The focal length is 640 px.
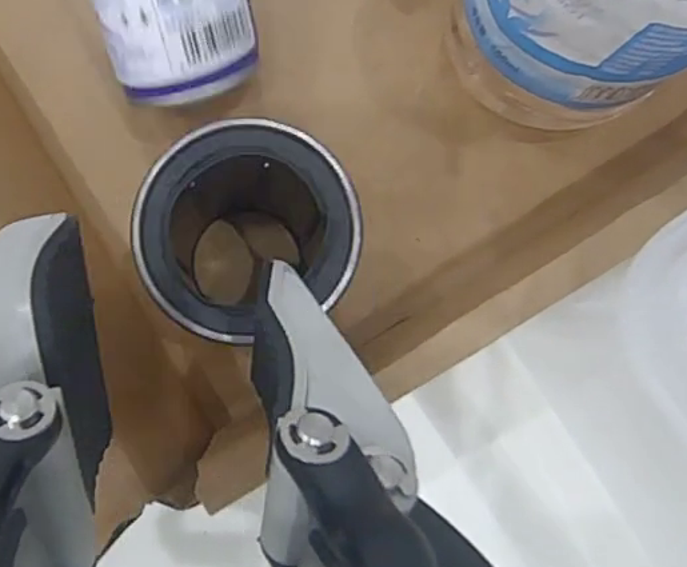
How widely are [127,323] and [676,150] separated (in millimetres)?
174

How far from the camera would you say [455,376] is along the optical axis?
217 millimetres

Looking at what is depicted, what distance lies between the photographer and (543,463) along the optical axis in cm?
21.8

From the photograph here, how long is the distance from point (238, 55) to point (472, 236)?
95 millimetres

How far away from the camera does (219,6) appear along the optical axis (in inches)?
6.43

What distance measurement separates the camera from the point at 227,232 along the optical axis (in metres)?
0.197

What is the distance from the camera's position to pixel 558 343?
221mm

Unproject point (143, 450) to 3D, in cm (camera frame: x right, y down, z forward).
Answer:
(-4.6, 4.0, 14.6)

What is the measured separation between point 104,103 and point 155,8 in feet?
0.202

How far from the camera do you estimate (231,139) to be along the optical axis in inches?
5.62

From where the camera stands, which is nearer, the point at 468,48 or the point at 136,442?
the point at 136,442

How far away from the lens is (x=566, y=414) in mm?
220

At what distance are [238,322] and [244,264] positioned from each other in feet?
0.205

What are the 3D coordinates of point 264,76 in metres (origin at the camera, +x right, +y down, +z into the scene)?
(-0.025, -0.070, 0.216)

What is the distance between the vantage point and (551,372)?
22.1cm

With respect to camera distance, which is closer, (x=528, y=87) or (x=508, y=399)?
(x=528, y=87)

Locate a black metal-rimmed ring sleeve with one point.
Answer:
(247, 171)

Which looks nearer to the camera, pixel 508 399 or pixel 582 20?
pixel 582 20
